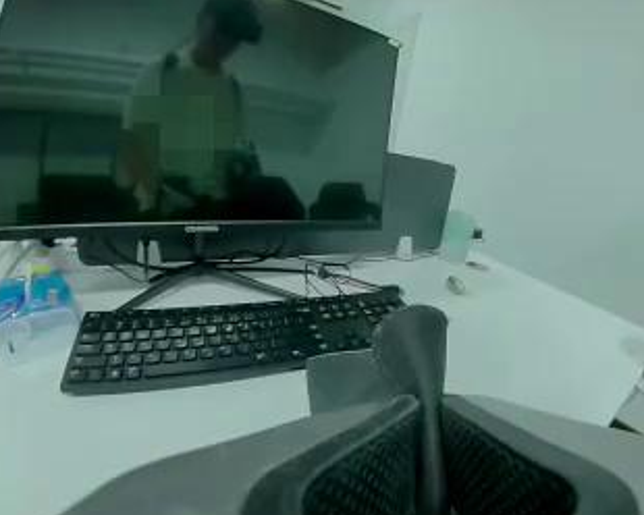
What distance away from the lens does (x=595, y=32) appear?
2.769 feet

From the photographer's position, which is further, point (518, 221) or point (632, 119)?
point (518, 221)

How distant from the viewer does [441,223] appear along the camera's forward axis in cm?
77.6

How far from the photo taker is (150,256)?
0.545m

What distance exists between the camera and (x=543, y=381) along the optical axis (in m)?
0.329

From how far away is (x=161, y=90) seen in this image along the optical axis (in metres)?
0.381

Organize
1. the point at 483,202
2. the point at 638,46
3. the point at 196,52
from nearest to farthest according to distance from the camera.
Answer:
the point at 196,52 < the point at 638,46 < the point at 483,202

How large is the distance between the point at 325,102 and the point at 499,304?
1.622ft

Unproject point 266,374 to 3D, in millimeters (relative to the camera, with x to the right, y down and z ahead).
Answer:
(-62, 125, 340)

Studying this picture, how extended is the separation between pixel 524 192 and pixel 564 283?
0.489 meters

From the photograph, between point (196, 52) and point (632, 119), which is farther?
point (632, 119)

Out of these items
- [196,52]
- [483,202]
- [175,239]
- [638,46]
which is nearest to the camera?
[196,52]

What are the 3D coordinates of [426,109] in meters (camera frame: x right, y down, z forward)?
(0.675, -1.031, 1.927)

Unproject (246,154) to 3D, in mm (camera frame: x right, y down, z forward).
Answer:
(-112, -145, 451)

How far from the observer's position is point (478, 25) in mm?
1482

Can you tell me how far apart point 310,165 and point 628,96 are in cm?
133.2

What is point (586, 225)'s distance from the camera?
0.983 meters

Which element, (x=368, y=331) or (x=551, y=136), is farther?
(x=551, y=136)

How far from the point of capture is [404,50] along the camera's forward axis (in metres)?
2.131

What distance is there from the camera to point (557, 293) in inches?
24.10

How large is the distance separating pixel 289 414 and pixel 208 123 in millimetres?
370

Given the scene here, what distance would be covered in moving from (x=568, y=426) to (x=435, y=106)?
2.177 meters

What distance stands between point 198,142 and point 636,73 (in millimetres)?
1528
